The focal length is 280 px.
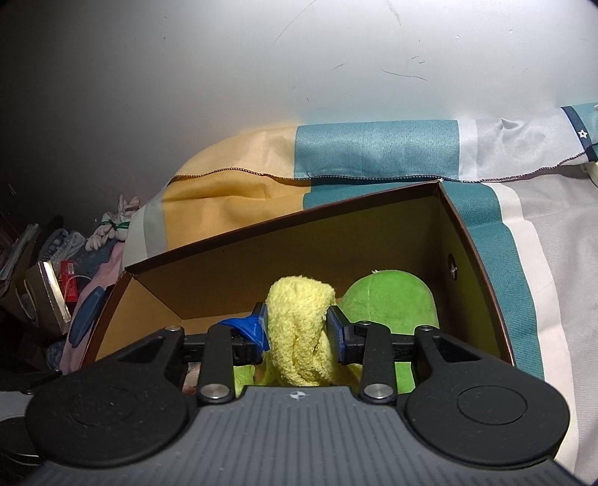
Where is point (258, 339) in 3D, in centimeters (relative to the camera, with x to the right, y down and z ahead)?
(-1.6, 3.8, 10.4)

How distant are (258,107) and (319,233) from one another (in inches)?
11.37

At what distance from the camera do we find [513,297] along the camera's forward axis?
0.616 ft

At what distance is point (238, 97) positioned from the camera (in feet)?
1.295

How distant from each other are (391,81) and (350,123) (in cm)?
8.8

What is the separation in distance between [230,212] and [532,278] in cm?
38.9

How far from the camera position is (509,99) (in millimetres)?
275

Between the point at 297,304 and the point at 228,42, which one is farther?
the point at 228,42

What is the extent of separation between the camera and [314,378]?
12.1cm

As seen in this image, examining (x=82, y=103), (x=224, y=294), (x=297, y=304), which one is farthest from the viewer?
(x=82, y=103)

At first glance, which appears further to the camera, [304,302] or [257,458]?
[304,302]

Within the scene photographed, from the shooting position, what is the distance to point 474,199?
10.53 inches

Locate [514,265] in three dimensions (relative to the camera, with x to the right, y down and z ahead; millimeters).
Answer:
(201, 22, 204)

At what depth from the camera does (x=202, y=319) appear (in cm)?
32.5

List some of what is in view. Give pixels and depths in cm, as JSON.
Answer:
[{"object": "green plush", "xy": [392, 303], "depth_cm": 16.8}, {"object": "towel", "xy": [299, 325], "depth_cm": 12.3}]

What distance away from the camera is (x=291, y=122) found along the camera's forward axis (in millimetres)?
410

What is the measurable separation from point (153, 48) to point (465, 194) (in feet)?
1.728

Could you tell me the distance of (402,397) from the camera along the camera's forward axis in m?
0.055
